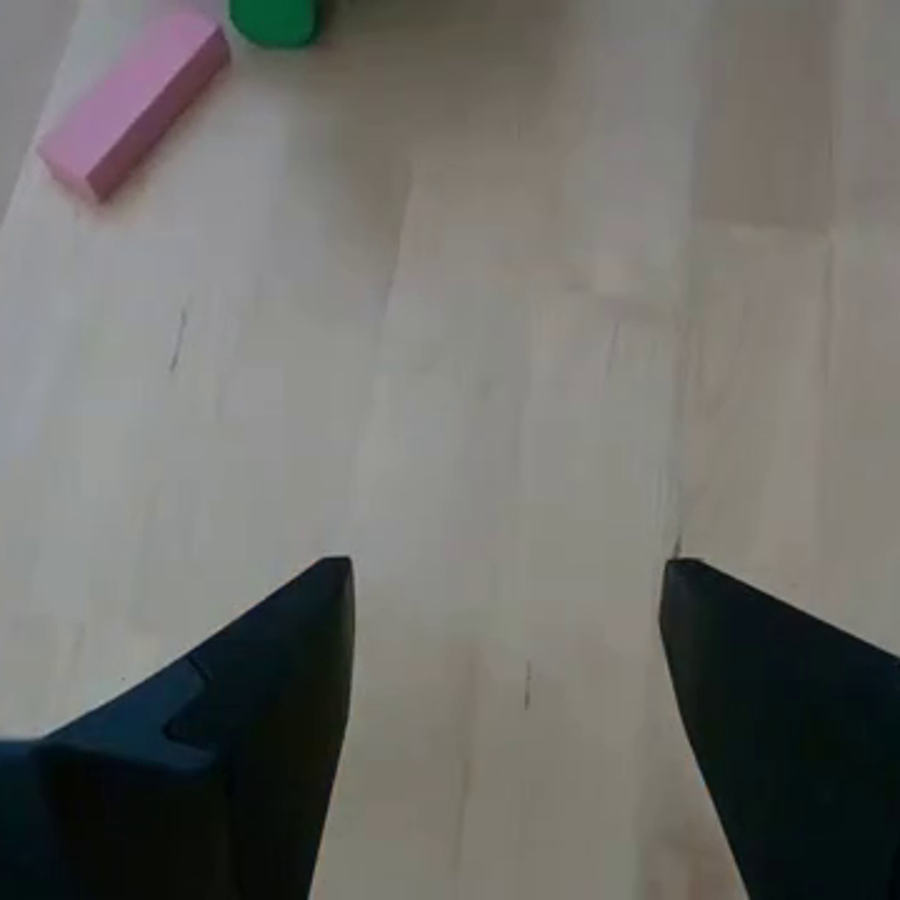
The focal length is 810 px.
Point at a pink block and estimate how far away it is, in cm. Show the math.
Pixel: (123, 113)
Opposite edges: (107, 73), (166, 128)
Size in pixels = sqrt((166 - 107)^2 + (128 - 73)^2) = 81 px
Real size ≈ 2.7 cm
Depth = focal length * real size / size in pixels = 810 * 2.7 / 81 = 27.0 cm
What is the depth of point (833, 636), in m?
0.08
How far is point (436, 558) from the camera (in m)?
0.24
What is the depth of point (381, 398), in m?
0.26
